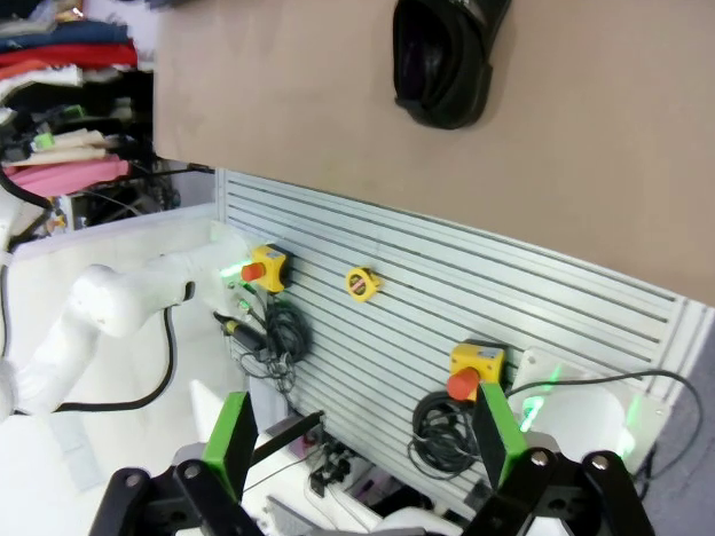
Query: Quick check: how far is the surface at [405, 432] from the slotted metal rail @ [472, 292]?
Result: roughly 345 millimeters
Query: distance camera the surface at [33, 496]
Result: roughly 1539 millimeters
Query: Can you tell how far the shoe @ [444, 57] is from the camera?
Result: roughly 342 millimeters
Query: How much extra distance from the camera does the surface at [100, 165] have compared with the slotted metal rail @ [472, 292]?
Result: roughly 970 millimeters
Query: Distance from camera to the surface at [523, 289]: does it exceed 1300 millimeters? Reply YES or NO.
Result: NO
Query: Depth to the surface at [405, 432], please.
Result: roughly 785 millimeters
Query: i need the depth for the surface at [501, 14]
Result: roughly 334 millimeters
Query: How far do you reckon the shoe @ [444, 57] is from the surface at [501, 14]?
Result: roughly 81 millimeters
